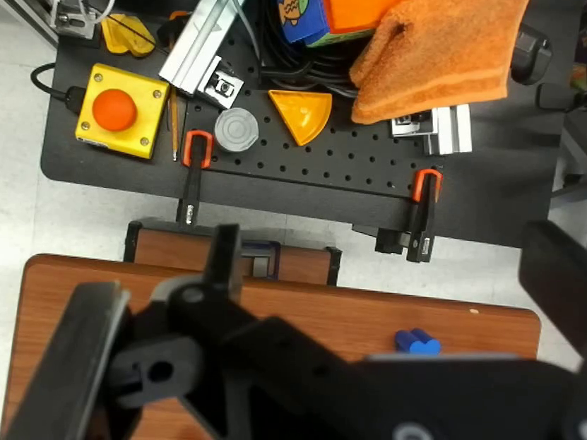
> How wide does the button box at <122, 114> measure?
8.3 cm
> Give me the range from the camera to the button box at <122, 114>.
54.8 cm
